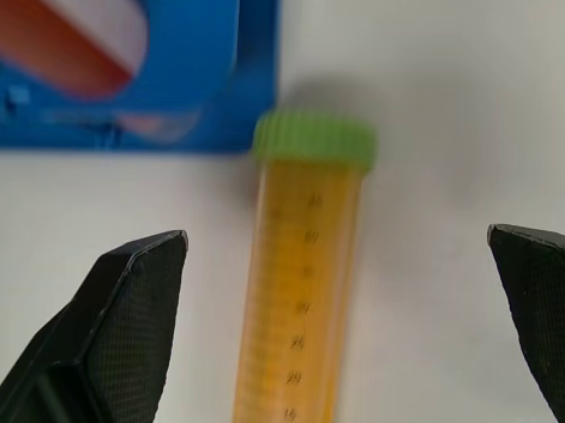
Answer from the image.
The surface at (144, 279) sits 8.1 cm from the camera.
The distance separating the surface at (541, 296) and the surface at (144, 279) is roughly 7.0 cm.
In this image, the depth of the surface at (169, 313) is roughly 9.2 cm.
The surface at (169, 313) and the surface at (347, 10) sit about 10.8 cm from each other.
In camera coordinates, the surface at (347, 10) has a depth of 14.8 cm.
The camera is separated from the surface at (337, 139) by 12.5 cm.
